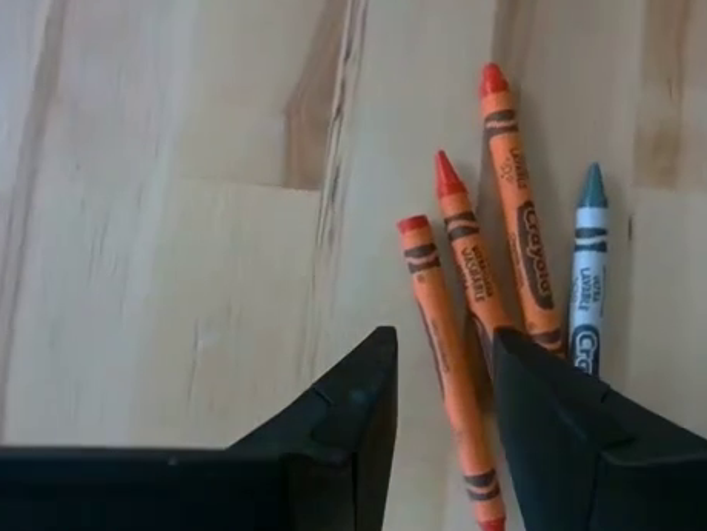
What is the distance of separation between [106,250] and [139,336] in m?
0.026

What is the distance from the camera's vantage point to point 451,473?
132 millimetres

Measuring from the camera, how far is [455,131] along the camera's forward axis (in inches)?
5.54

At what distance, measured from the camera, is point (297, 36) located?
14.8 cm

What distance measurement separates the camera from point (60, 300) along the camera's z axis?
0.148m

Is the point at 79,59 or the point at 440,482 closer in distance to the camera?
the point at 440,482

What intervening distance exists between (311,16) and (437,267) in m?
0.083

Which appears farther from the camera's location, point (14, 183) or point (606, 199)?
point (14, 183)

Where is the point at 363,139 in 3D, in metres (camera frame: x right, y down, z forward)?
(0.003, -0.036, 0.143)

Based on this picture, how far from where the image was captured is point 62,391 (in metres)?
0.145

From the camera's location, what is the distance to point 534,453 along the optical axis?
0.077 metres

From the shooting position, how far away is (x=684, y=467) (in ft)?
0.139

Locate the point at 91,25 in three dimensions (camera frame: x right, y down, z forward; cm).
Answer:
(-7.7, -7.1, 15.5)

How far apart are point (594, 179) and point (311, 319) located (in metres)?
0.087

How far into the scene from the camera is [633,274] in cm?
13.2

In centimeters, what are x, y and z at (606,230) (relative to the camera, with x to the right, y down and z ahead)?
(6.8, -1.0, 12.7)

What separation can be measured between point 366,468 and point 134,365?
0.338 feet

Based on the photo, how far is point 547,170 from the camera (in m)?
0.137

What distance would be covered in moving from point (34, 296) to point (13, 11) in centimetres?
8.5
